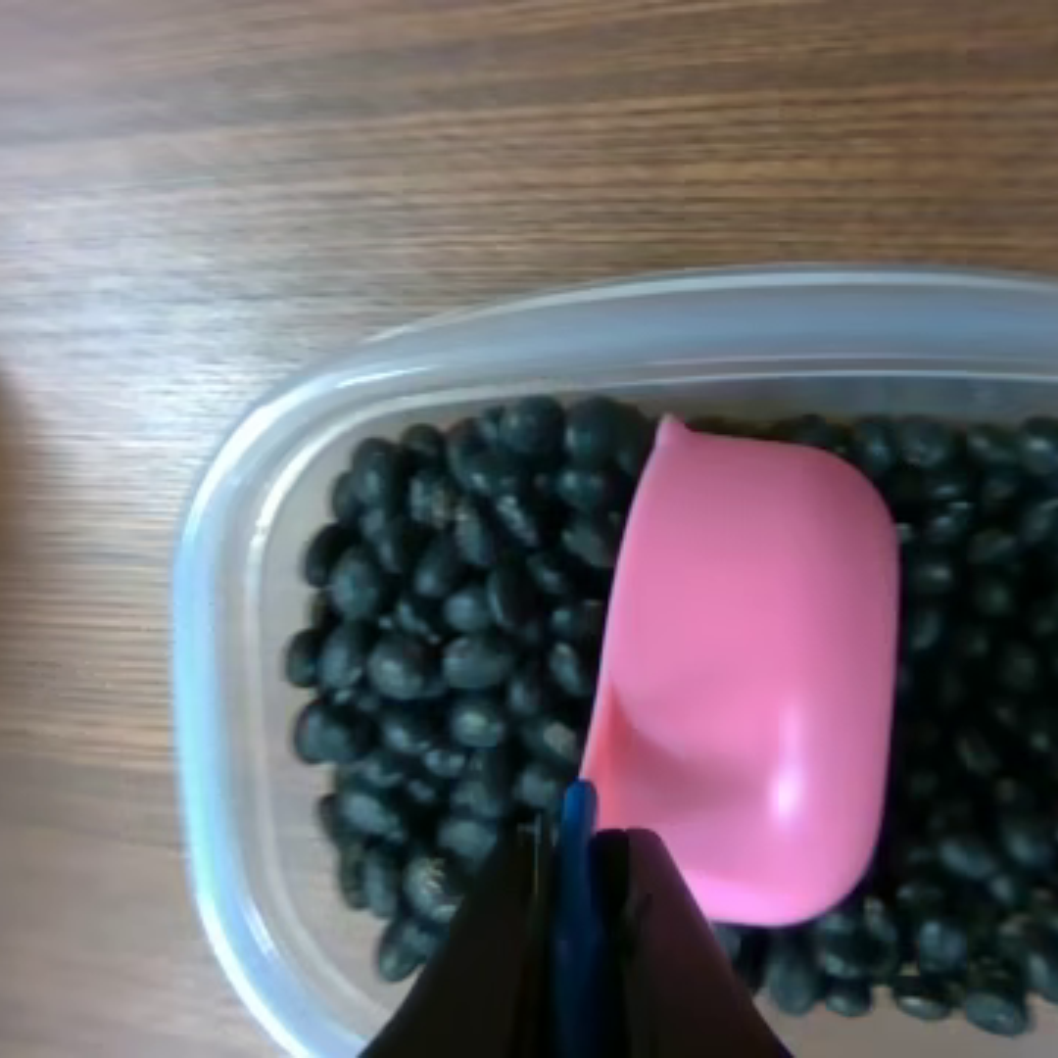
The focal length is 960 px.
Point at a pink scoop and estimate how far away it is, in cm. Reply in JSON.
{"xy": [739, 745], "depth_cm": 13.1}
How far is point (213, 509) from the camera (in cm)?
13.7
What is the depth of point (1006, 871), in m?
0.147
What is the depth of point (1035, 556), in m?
0.147
